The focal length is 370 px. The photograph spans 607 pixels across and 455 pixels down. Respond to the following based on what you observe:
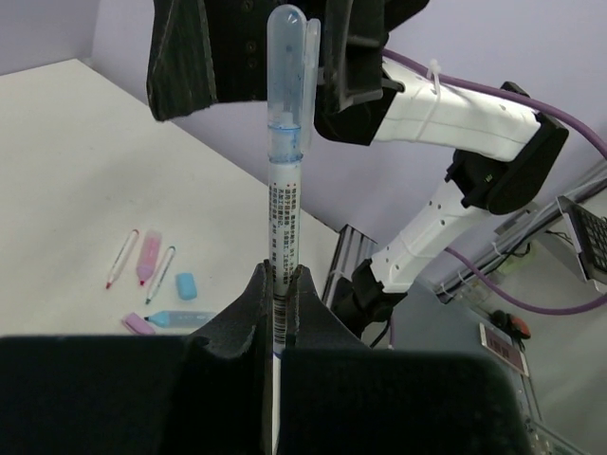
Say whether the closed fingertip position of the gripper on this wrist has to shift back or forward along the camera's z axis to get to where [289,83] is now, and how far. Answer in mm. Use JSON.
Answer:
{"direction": "back", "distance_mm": 43}

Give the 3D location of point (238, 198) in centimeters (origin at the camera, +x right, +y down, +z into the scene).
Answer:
(-13.2, -6.5, 77.4)

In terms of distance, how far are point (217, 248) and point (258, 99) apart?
0.487 metres

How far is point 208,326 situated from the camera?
8.7 cm

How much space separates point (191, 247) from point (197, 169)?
8.37 inches

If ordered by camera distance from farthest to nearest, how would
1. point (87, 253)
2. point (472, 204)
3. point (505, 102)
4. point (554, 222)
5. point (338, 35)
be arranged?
point (554, 222) → point (87, 253) → point (472, 204) → point (505, 102) → point (338, 35)

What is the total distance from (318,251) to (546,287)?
0.661 m

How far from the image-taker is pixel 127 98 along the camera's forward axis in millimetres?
798

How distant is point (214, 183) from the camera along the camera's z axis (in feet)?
2.511

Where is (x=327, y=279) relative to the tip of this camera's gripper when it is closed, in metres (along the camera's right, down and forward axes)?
(0.058, 0.083, 0.610)

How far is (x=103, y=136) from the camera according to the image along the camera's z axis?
688mm

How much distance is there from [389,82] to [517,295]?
0.944m

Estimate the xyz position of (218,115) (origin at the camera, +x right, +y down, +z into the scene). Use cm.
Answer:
(-18.9, -26.0, 83.7)

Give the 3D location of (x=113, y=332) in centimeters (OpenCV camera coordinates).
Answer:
(-24.0, 13.0, 46.9)

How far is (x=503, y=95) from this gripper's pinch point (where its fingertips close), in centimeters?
33.5

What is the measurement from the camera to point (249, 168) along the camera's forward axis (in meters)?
0.891

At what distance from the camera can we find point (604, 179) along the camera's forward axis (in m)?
0.689

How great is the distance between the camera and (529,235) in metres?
0.787

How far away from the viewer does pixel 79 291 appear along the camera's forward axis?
0.479 metres

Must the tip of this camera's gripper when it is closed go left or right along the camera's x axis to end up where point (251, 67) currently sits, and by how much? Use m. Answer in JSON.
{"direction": "left", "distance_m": 0.020}

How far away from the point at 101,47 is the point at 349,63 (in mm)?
868

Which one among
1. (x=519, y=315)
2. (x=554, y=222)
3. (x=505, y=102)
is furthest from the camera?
(x=519, y=315)

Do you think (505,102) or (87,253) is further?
(87,253)

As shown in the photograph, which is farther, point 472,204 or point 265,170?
point 265,170

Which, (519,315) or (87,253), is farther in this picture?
(519,315)

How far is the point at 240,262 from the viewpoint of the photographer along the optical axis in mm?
660

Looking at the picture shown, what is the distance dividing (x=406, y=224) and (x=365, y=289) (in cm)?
33.5
